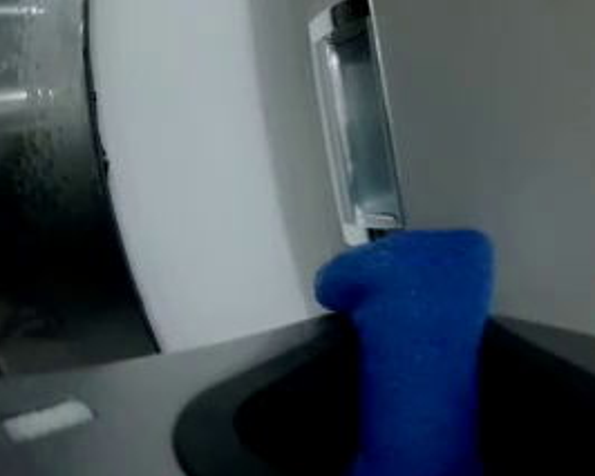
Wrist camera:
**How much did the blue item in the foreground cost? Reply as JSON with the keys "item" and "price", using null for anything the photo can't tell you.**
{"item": "blue item in the foreground", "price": null}

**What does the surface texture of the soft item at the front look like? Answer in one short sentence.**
It looks slightly fuzzy, with tiny pale specks.

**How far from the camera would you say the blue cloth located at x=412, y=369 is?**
3.2 in.

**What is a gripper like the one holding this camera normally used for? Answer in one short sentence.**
It is used for grasping and moving objects.

